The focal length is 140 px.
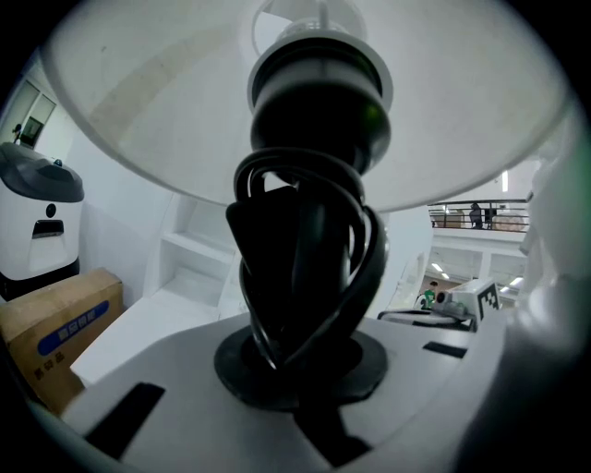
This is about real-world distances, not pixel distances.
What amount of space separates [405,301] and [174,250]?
88.37 inches

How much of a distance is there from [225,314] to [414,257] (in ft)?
6.414

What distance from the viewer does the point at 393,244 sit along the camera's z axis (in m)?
1.145

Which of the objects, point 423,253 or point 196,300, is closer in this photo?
point 196,300

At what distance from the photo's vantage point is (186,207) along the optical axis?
1.586 ft

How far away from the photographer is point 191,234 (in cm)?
58.0

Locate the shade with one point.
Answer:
(166, 102)

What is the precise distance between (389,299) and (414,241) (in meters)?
0.744

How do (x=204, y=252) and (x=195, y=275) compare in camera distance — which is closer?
(x=204, y=252)

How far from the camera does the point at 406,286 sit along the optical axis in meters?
1.349

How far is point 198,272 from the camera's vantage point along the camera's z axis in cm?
61.9

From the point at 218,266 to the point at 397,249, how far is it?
149.9cm

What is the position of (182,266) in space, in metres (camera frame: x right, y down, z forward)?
(-0.569, 0.152, 0.583)

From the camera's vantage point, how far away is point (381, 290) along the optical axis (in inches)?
45.69

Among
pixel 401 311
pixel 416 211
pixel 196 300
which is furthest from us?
pixel 416 211

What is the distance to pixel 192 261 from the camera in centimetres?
60.6

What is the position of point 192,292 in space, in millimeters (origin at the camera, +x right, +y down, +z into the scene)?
(-479, 262, 540)

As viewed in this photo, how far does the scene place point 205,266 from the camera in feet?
2.077
